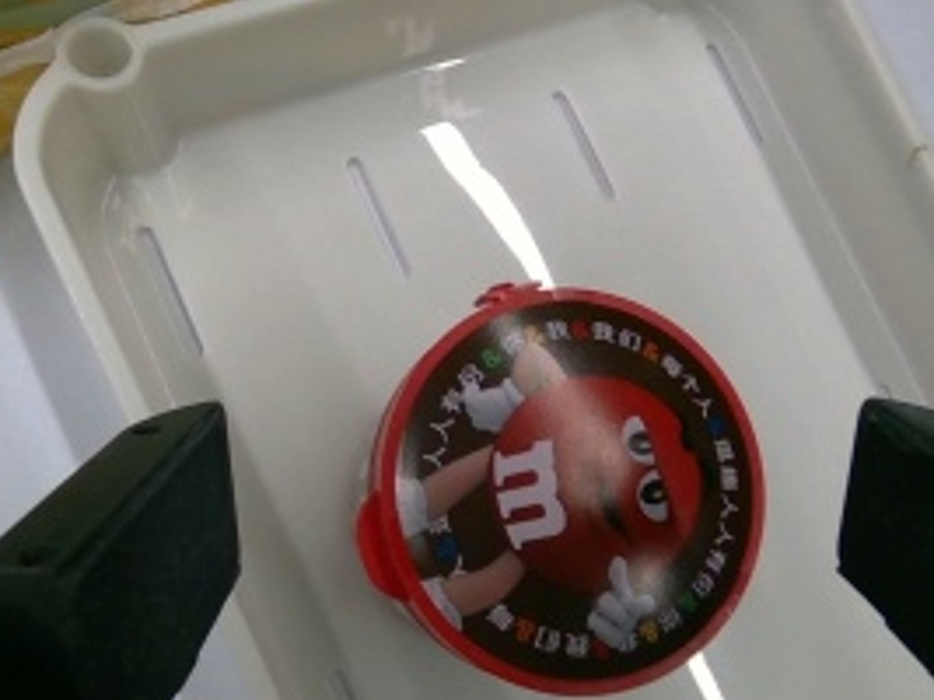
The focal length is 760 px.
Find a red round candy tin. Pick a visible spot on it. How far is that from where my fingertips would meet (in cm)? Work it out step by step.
Where the fingertips would meet: pixel (530, 443), depth ≈ 11.2 cm
Red round candy tin: pixel (561, 509), depth ≈ 11.6 cm
Forward = object depth - fingertip depth = 11.6 - 11.2 = 0.4 cm
Right of the fingertips ≈ 0.5 cm
Down from the fingertips ≈ 1.0 cm
Distance = sqrt(forward^2 + right^2 + down^2) = sqrt(0.4^2 + 0.5^2 + 1.0^2) = 1.2 cm
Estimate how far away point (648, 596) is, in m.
0.12
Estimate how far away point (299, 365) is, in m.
0.19
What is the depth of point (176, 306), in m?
0.18
